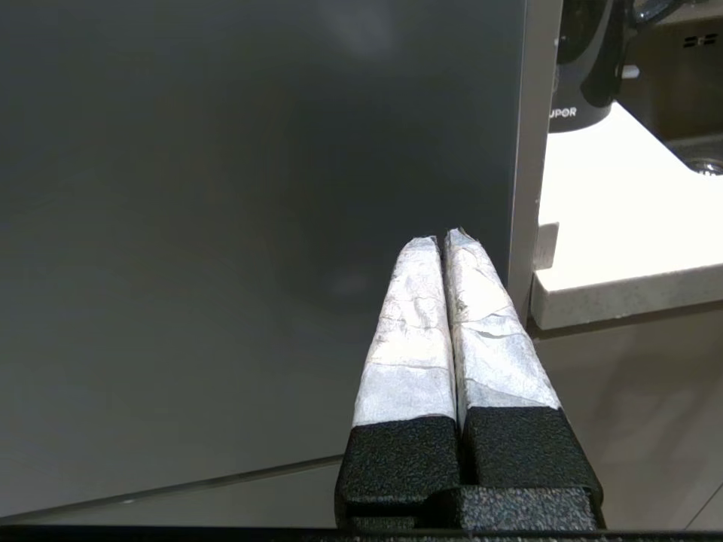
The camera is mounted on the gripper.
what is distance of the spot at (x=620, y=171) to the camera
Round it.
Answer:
16 in
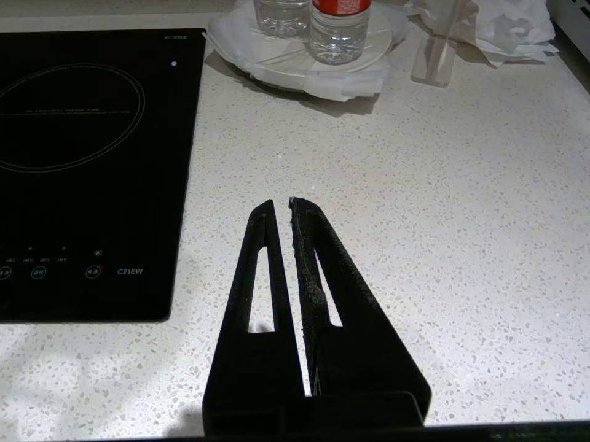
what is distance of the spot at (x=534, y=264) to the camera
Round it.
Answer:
14 in
